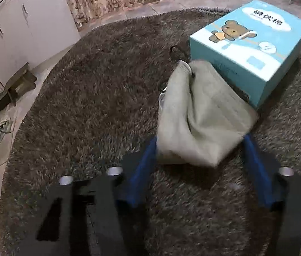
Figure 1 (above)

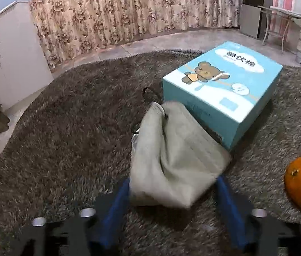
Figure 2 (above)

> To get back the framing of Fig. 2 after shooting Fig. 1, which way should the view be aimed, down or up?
Up
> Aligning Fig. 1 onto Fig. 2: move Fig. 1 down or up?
Down
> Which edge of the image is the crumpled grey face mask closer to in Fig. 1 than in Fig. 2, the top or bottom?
Top
